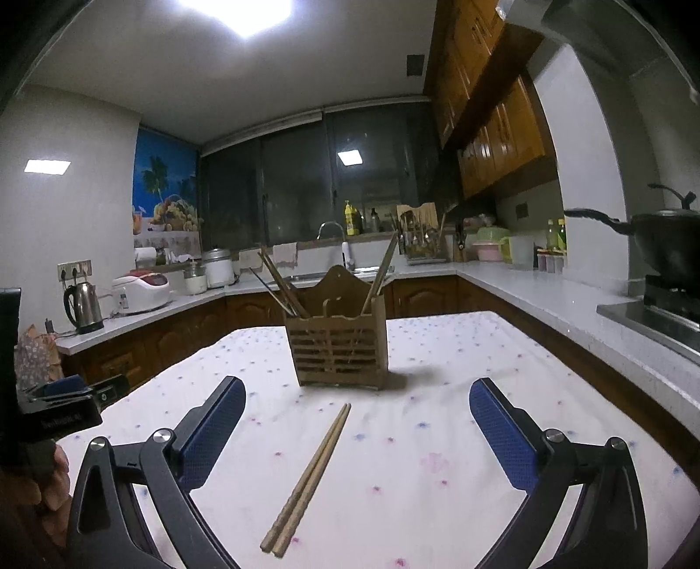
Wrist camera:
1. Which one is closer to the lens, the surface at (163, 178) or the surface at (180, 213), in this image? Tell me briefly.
That would be the surface at (163, 178).
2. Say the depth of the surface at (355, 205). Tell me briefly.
About 2.06 metres from the camera.
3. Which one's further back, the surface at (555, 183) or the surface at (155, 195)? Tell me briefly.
The surface at (155, 195) is more distant.
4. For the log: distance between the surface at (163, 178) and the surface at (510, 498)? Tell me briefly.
My estimate is 2.62 metres.
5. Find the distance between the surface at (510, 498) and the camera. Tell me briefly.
Close to 0.15 metres.
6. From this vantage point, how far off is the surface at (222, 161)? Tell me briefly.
2.15 metres or so.
